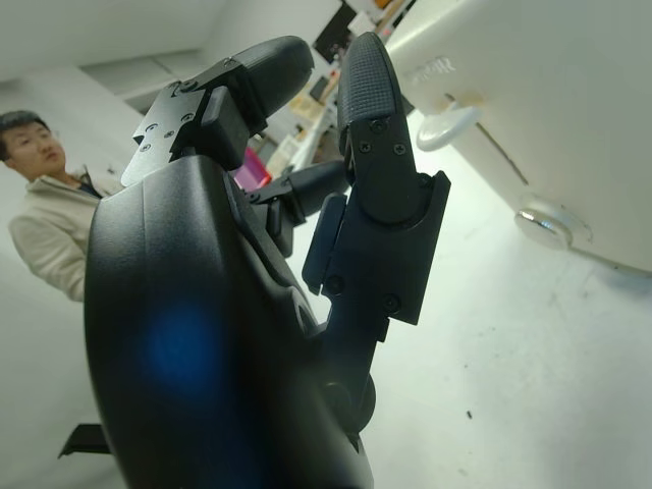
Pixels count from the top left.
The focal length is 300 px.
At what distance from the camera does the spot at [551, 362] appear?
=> 20.0cm
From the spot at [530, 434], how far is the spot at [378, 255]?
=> 19.9cm
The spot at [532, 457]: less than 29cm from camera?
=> Yes
